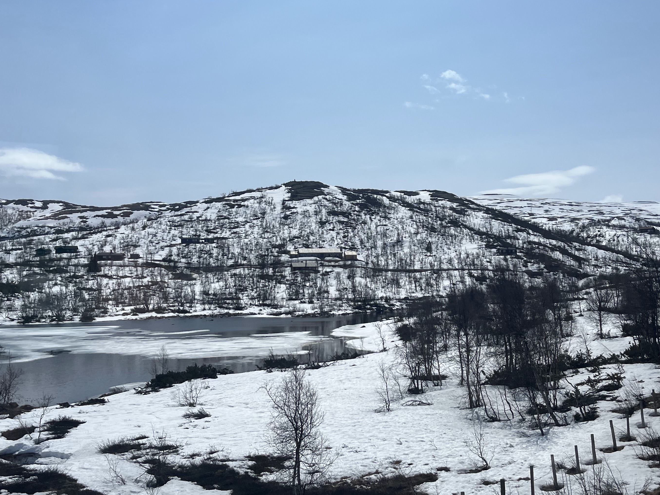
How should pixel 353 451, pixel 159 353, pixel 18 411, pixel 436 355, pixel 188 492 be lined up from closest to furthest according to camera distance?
pixel 188 492 → pixel 353 451 → pixel 18 411 → pixel 436 355 → pixel 159 353

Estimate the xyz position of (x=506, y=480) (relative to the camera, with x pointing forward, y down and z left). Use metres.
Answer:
(20.86, 9.12, -7.02)

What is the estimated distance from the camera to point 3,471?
2594 centimetres

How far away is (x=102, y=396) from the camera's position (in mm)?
43665

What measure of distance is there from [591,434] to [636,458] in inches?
95.7

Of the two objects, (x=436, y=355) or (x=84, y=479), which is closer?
(x=84, y=479)

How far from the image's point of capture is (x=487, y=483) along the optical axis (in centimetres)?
2097

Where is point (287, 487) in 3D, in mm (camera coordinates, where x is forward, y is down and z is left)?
(22902, 10035, 1712)

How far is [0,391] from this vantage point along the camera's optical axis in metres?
40.4

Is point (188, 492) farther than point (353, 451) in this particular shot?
No

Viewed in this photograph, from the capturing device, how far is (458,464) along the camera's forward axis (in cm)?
2367

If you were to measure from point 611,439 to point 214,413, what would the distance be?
24.1 metres

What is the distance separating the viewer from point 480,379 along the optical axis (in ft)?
129

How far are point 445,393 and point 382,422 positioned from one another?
8308 mm

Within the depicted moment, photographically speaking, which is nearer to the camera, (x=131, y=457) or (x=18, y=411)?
(x=131, y=457)

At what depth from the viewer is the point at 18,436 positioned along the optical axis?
1232 inches

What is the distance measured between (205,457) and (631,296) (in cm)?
4462

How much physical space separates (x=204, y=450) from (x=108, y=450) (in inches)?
197

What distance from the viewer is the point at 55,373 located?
55.9m

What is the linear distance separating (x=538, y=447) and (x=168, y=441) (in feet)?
63.3

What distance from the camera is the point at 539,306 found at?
48.3 m

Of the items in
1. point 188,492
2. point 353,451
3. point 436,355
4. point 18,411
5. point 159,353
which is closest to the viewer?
point 188,492

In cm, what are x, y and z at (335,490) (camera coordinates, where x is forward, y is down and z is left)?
(2221, 991, -32)
